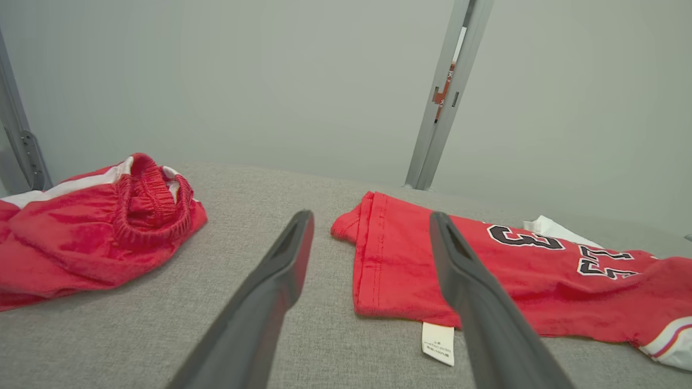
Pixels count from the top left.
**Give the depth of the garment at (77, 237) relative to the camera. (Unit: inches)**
8.6 inches.

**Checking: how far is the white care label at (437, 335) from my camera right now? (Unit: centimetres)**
23.4 centimetres.

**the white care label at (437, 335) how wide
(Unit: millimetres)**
26 millimetres.

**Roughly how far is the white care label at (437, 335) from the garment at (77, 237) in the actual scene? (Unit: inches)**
11.5 inches.

